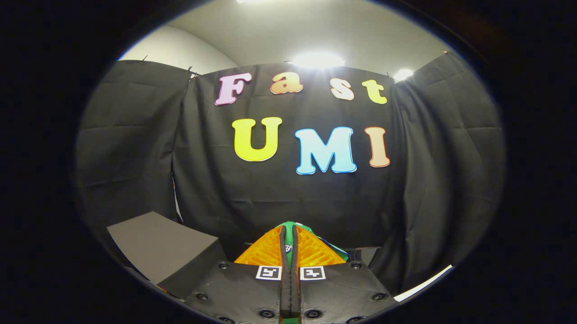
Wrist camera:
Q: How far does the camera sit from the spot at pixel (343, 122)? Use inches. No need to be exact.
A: That's 33 in.
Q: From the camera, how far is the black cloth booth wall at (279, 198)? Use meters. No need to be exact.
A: That's 0.87 m.
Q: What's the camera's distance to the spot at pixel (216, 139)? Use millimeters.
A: Looks like 877 mm.
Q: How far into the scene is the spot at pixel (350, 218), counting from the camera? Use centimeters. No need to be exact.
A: Approximately 83 cm.
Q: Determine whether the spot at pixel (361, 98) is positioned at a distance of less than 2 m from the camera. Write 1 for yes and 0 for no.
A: 1
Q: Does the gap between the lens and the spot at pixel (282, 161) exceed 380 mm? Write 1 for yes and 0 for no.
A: 1
